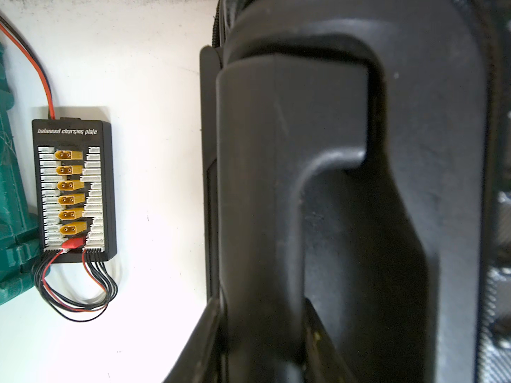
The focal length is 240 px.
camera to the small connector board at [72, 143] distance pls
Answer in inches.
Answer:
9.4 inches
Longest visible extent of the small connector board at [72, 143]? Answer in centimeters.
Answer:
13.7 centimeters
